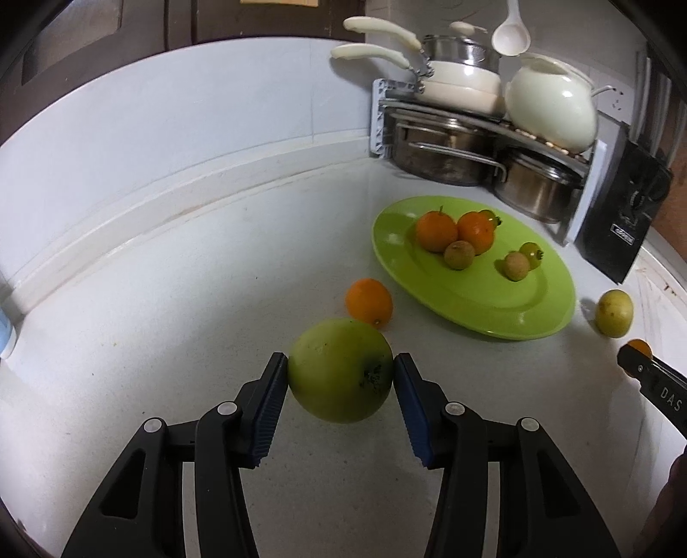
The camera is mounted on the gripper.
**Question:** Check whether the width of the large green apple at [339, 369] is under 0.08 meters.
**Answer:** Yes.

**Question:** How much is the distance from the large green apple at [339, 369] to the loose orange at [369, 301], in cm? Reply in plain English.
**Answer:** Straight-line distance, the large green apple at [339, 369] to the loose orange at [369, 301]: 7.9 centimeters.

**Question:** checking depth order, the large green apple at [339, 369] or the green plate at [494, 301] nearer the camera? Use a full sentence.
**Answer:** Depth-wise, of the large green apple at [339, 369] and the green plate at [494, 301], the nearer is the large green apple.

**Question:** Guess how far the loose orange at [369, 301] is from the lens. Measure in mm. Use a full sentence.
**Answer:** Along the camera's viewing axis, the loose orange at [369, 301] is 170 millimeters out.

